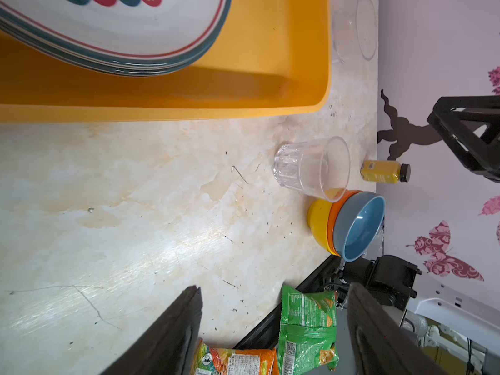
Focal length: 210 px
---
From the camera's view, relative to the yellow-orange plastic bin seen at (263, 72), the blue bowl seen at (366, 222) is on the right.
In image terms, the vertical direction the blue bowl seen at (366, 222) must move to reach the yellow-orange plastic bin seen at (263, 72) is up.
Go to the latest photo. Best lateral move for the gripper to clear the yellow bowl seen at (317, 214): left.
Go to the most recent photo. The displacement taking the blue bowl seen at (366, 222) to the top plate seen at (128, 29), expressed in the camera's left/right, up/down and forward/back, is 278 mm left, 177 mm up and 227 mm back.
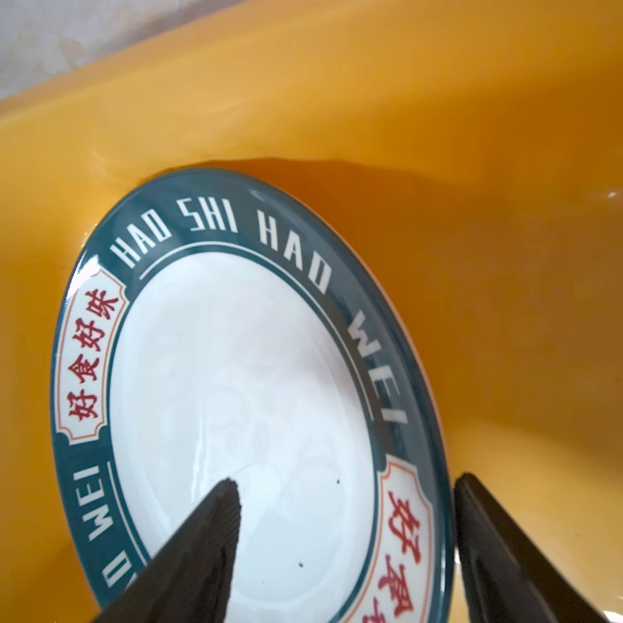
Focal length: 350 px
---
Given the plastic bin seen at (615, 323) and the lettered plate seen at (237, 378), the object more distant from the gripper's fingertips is the plastic bin.
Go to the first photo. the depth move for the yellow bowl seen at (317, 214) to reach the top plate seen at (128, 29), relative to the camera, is closer
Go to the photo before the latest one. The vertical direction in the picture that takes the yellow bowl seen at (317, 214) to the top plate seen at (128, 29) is up.
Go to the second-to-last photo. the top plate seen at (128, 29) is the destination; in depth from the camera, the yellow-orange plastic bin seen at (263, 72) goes closer
